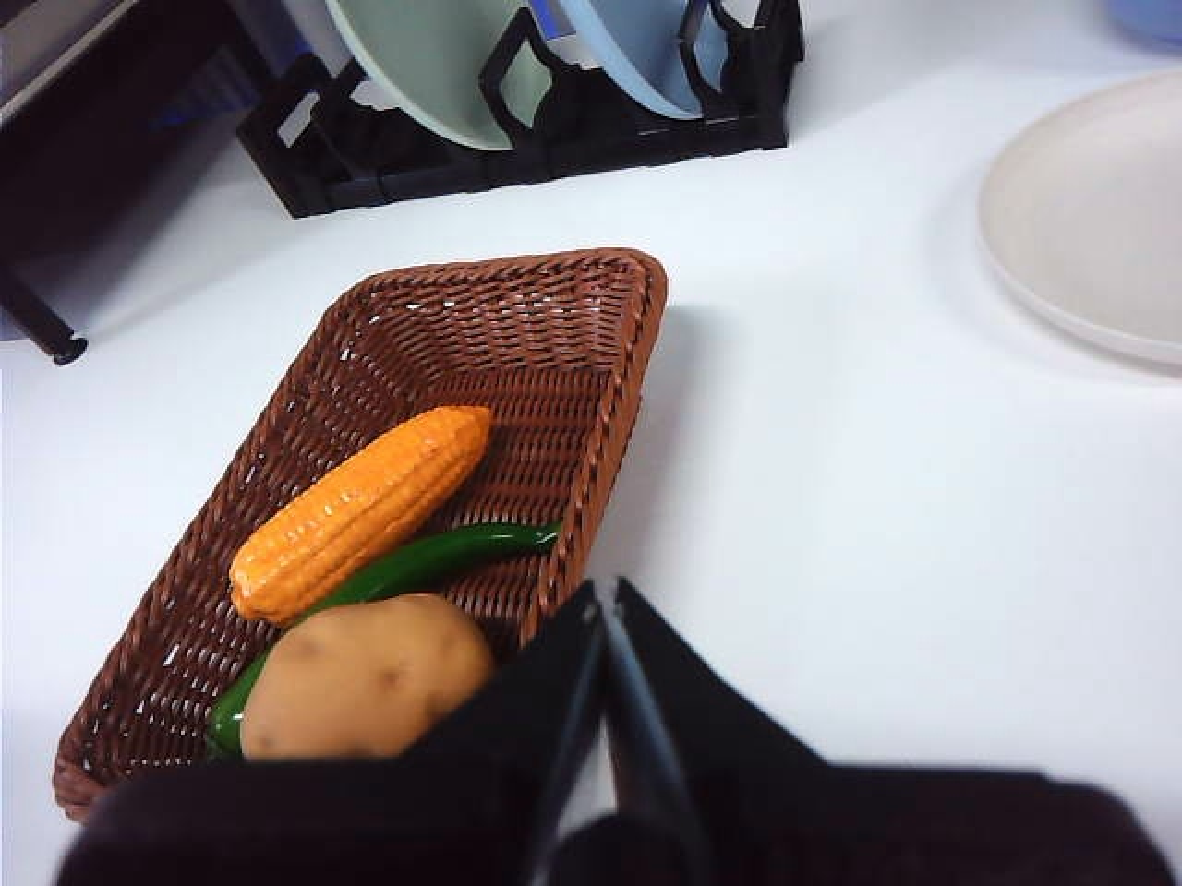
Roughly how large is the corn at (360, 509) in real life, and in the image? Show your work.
Real span ~ 13.6 cm
Edge pixels: (233, 600), (489, 419)
Span in the image = sqrt((489 - 233)**2 + (600 - 419)**2) = 314 px
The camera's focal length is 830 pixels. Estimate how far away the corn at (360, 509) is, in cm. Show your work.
Depth = focal length * real span / span in the image = 830 * 13.6 / 314 = 35.9 cm
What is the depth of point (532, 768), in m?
0.07
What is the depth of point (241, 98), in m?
0.89
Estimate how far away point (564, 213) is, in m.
0.58
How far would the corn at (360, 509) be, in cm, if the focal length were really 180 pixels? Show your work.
Depth = focal length * real span / span in the image = 180 * 13.6 / 314 = 7.8 cm
